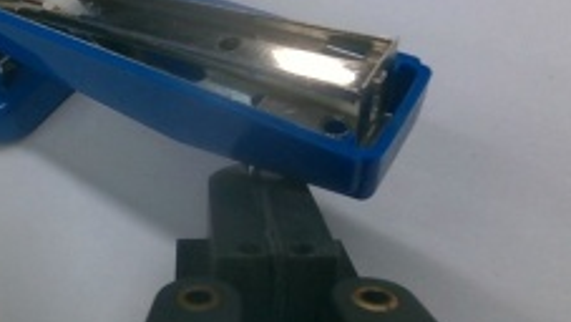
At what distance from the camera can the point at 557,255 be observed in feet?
0.42

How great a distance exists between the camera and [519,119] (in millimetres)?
151

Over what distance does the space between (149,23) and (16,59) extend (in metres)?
0.05

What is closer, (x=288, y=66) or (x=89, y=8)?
(x=288, y=66)

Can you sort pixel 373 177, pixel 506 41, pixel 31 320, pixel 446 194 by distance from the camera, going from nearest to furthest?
pixel 373 177, pixel 31 320, pixel 446 194, pixel 506 41

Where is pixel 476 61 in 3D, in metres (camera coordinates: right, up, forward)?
(0.052, 0.027, 0.162)

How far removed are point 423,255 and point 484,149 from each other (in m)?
0.04

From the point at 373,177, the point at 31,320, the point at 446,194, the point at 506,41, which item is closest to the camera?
the point at 373,177

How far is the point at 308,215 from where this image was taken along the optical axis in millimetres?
85

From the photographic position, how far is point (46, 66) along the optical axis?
0.374ft

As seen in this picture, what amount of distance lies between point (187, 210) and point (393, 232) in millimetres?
47

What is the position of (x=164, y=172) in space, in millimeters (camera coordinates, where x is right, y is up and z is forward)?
(-29, -3, 129)

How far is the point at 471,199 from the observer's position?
13.4cm

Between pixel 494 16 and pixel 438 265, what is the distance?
8.8cm

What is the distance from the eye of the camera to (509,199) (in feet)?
0.44

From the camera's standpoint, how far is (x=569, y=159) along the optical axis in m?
0.14

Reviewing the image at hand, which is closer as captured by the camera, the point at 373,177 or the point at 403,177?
the point at 373,177

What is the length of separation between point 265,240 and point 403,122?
1.04 inches

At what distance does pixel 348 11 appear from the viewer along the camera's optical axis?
170 millimetres

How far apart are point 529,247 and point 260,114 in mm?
79

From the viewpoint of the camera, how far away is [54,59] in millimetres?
110

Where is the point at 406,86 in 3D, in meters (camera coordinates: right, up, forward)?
(0.018, 0.011, 0.087)

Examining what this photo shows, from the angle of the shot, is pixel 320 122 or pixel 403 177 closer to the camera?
pixel 320 122
